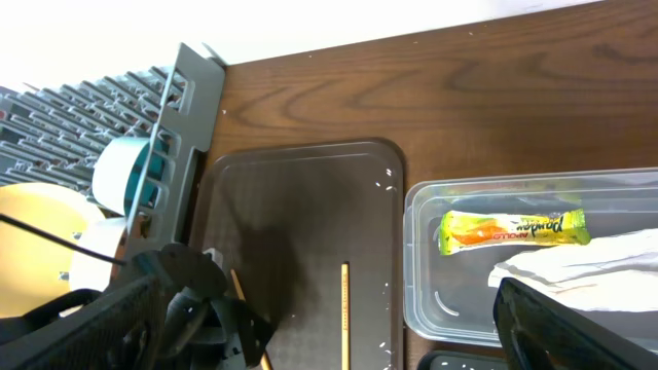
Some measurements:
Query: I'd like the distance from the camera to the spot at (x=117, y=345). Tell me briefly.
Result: The camera is separated from the spot at (x=117, y=345) by 7 cm.
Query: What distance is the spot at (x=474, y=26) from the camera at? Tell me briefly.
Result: In this image, the depth of the spot at (x=474, y=26) is roughly 45 cm.
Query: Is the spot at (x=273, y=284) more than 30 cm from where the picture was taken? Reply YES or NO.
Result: YES
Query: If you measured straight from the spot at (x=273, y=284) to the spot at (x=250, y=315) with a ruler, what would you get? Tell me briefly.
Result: The spot at (x=273, y=284) and the spot at (x=250, y=315) are 7 cm apart.
